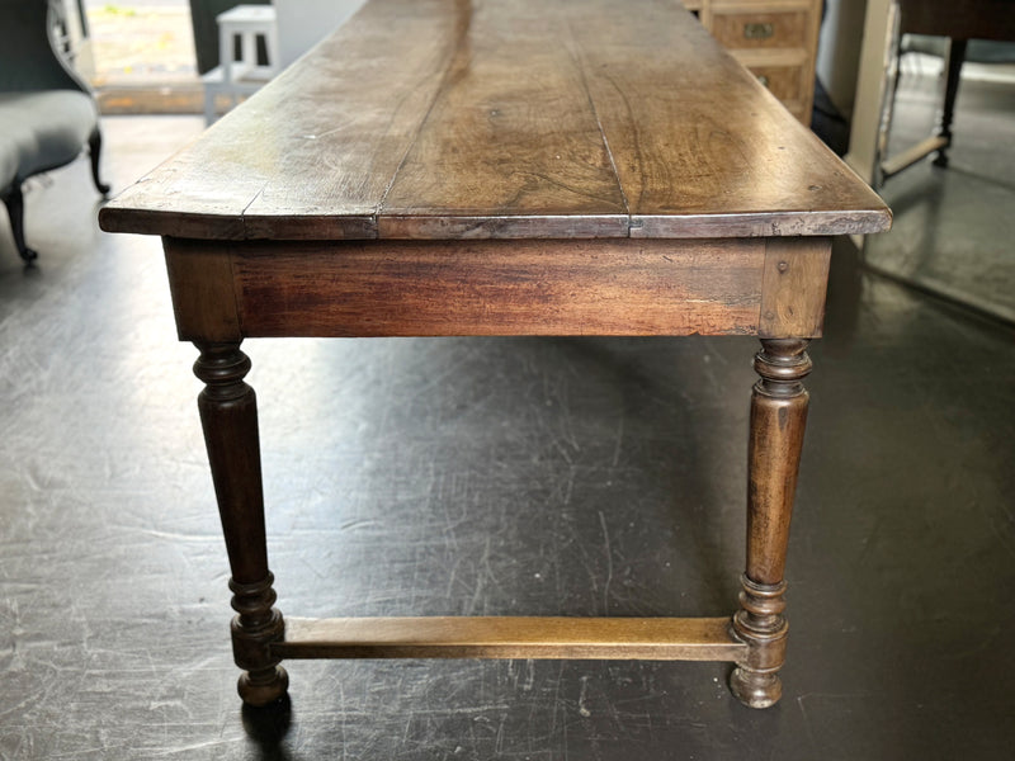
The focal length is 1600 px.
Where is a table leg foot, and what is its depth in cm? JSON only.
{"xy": [760, 643], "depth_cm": 229.2}
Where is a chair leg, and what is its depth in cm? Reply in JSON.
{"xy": [95, 160], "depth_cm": 472.7}
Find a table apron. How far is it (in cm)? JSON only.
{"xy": [499, 288], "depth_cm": 206.3}
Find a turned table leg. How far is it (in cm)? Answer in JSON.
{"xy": [770, 516], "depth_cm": 223.6}
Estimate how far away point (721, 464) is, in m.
2.967
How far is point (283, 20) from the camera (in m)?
5.808
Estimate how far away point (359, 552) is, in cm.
270.2
